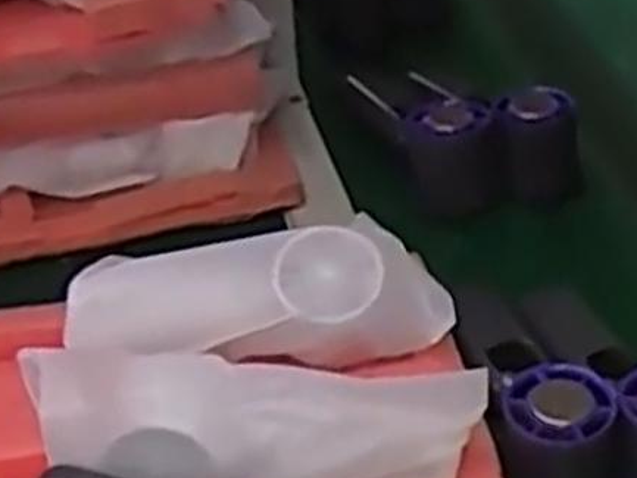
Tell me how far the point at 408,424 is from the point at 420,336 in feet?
0.242

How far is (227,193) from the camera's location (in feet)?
2.349

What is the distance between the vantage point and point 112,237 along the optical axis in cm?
69.9

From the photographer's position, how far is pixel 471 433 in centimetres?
51.6

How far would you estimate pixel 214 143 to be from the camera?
0.732 meters

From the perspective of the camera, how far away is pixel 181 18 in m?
0.658

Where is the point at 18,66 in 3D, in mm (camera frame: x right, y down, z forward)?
(-162, -94, 663)

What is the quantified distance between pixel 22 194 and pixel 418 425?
31.9cm

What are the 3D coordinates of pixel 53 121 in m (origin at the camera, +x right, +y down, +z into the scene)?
(-0.152, -0.068, 0.700)

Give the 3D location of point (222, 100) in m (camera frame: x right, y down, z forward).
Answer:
(-0.057, -0.084, 0.725)

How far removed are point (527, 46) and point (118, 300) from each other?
948 mm

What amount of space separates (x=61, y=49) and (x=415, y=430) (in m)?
0.301

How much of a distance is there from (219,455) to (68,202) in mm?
270

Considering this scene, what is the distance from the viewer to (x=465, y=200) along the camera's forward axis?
723 mm

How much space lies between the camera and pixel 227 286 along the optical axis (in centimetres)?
58.8

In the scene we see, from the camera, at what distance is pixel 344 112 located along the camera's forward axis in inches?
39.80

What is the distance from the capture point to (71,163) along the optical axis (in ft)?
2.363

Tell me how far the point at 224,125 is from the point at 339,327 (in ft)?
0.679

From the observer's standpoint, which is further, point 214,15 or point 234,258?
point 214,15
